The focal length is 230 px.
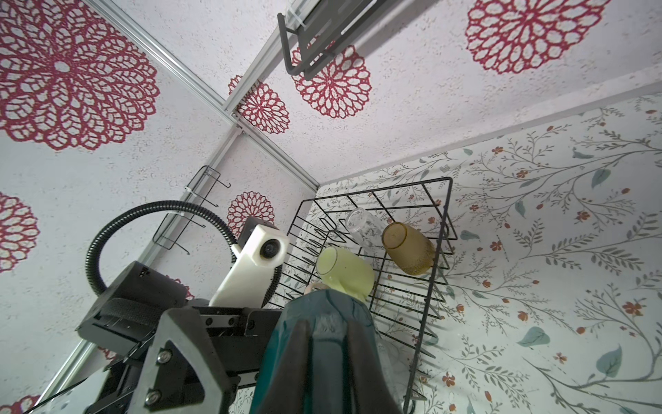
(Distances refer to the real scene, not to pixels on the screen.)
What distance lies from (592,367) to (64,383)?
2.985 ft

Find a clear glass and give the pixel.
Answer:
[364, 223]

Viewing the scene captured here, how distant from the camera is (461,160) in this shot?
0.507m

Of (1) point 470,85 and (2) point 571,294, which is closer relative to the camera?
(2) point 571,294

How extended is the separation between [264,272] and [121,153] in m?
0.650

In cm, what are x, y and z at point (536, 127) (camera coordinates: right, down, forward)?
(38.5, -12.8, 42.7)

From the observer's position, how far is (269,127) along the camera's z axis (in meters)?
0.802

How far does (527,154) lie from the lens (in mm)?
413

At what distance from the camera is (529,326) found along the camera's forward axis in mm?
297

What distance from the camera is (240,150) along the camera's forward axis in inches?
32.15

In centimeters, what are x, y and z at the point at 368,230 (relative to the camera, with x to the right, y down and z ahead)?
(8.3, 5.7, 48.5)

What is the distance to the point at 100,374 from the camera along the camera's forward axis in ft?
0.824

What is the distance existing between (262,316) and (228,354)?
3.9 cm

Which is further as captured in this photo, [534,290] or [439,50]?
[439,50]

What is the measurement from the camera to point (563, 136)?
38.6 centimetres

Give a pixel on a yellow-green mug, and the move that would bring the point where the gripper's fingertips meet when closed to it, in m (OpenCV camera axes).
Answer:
(344, 268), offset (0.030, 0.067, 0.337)

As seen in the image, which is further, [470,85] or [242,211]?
[242,211]

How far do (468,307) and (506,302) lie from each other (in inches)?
1.97

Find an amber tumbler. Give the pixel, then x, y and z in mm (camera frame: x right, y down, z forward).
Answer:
[408,247], at (130, 70, 379)

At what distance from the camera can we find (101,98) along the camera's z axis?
1.971ft
